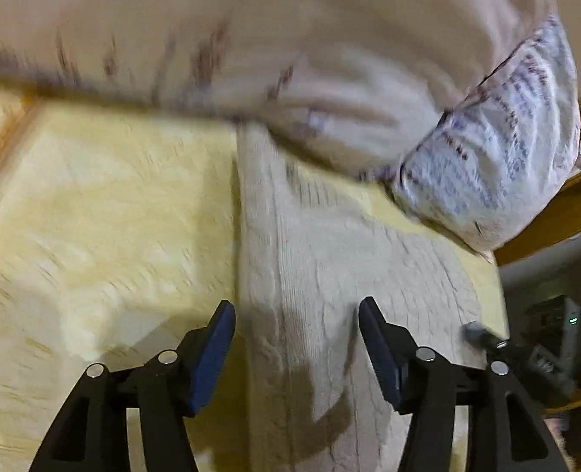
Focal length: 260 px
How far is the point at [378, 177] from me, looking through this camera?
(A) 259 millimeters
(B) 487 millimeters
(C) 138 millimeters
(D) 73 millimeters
(A)
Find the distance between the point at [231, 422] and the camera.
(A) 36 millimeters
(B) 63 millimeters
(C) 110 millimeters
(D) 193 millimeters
(C)
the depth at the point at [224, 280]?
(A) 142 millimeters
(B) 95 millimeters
(A)
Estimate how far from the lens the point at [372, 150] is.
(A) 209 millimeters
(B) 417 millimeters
(A)
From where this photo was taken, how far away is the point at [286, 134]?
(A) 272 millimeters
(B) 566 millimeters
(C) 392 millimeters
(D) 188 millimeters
(D)
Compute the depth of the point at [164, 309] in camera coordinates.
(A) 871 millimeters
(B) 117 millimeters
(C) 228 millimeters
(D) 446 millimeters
(B)
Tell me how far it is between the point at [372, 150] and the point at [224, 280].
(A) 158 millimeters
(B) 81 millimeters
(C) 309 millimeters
(A)
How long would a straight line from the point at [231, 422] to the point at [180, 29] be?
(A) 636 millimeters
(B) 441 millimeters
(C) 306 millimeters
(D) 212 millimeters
(D)
